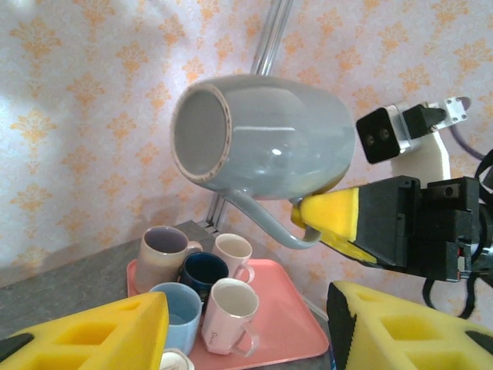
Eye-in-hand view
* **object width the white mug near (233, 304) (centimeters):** 8
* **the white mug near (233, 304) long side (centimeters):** 12
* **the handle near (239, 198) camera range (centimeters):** 17
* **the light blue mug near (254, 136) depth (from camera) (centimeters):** 15
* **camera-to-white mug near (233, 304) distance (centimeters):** 52
